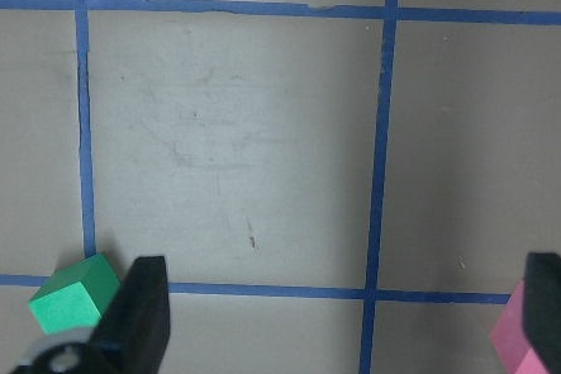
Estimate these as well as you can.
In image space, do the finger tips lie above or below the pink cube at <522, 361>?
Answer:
above
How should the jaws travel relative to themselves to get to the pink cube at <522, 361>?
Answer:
right: 6.0 inches, then down: 8.0 inches, then forward: 10.4 inches
